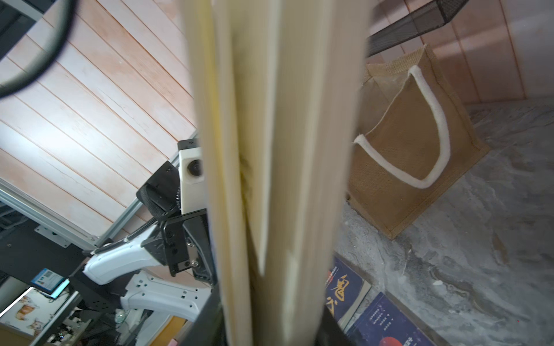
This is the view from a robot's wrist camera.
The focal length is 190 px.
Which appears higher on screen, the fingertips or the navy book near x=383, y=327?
the fingertips
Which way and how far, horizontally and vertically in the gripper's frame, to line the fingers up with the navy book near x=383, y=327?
189 millimetres right / 264 millimetres down
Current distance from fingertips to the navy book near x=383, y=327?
344 millimetres
